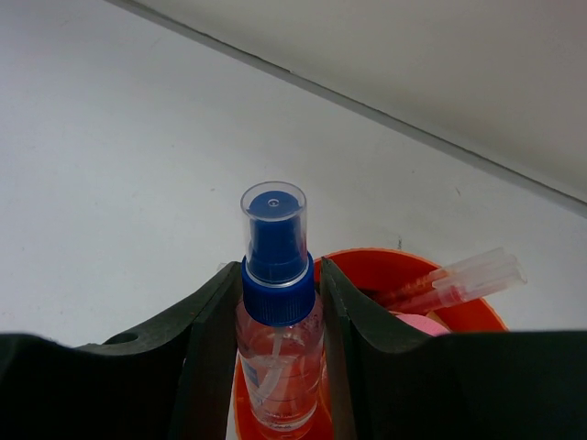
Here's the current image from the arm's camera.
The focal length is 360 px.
Query: Is point (68, 296) further back in the scene than point (283, 243)? Yes or no?
Result: yes
Query: Find the depth of point (470, 187).
Result: It's roughly 13.5in from the lens.
Query: Guess how far point (310, 140) is from the lens.
Result: 14.8in, roughly.
Query: From the camera, how far is point (336, 349)?
Result: 3.6in from the camera.
Query: How far off is point (325, 72) from whoever took this picture?
Result: Somewhere near 16.5in.
Query: I'm checking: point (442, 232) further than 7in from the camera? Yes or no?
Result: yes
